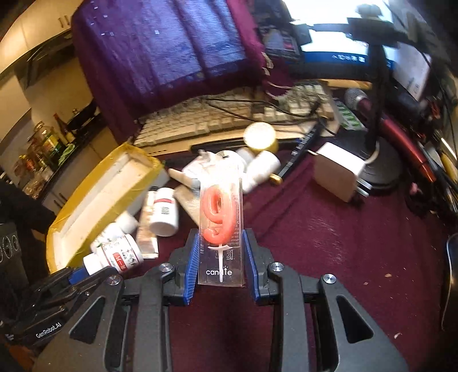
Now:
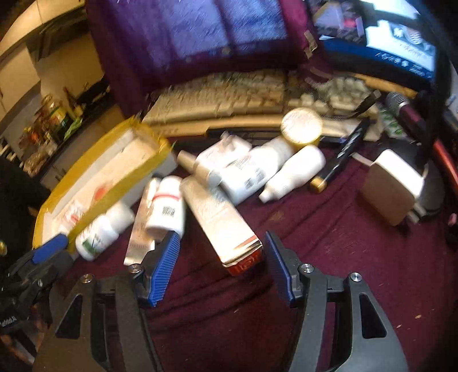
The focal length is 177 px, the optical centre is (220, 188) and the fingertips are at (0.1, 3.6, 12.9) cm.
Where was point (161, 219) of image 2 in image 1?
[160, 217]
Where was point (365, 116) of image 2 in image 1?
[321, 116]
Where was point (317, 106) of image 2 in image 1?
[279, 115]
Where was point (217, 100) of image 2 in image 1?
[196, 120]
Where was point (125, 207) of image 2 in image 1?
[130, 215]
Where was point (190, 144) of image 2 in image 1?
[177, 159]
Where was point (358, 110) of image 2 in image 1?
[311, 113]
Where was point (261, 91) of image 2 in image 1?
[232, 108]
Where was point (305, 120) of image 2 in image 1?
[260, 131]
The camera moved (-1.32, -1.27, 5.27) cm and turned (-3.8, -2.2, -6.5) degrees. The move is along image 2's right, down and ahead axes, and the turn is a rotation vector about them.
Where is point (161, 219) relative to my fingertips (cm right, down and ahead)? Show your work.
Same point in image 1: (160, 217)
Lens distortion: small
With the camera's turn undone = (160, 217) rotated by (3.8, 2.2, 6.5) degrees = (166, 198)
Disparity in y = 198 - 219 = -21 px
Pixels from centre = 198 - 188 = 10 px
Depth = (focal length * move down - pixels from centre * move ahead) / disparity = (177 * (-1.27) - 10 * 5.27) / (-21) = (-224.79 - 52.7) / (-21) = -277.49 / (-21) = 13.2 cm
Right of the camera ≈ -4.7 cm
Down from the camera ≈ 2.5 cm
From the fingertips = (right, down, depth) - fingertips = (-4.7, 2.5, 13.2) - (0.1, 3.6, 12.9) = (-4.8, -1.1, 0.3) cm
Is that point where the fingertips would close? maybe
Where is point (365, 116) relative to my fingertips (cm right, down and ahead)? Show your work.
Same point in image 1: (321, 116)
Lens distortion: too large to triangulate
Depth by eye ≈ 16.1 cm
Right of the camera ≈ 19.2 cm
Down from the camera ≈ -9.5 cm
From the fingertips = (right, down, depth) - fingertips = (19.2, -9.5, 16.1) - (0.1, 3.6, 12.9) = (19.1, -13.1, 3.2) cm
Is that point where the fingertips would close? no
